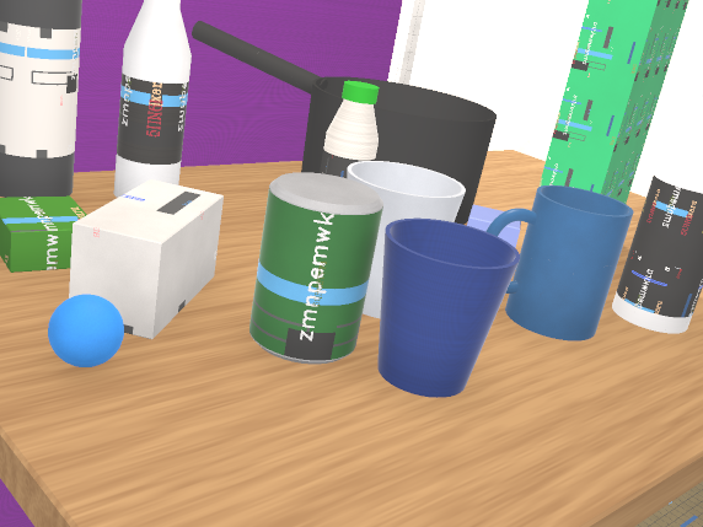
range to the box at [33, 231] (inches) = 22.9
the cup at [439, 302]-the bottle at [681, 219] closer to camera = cup
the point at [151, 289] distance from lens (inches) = 20.4
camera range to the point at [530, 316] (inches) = 25.5
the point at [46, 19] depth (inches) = 26.6
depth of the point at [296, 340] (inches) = 20.7
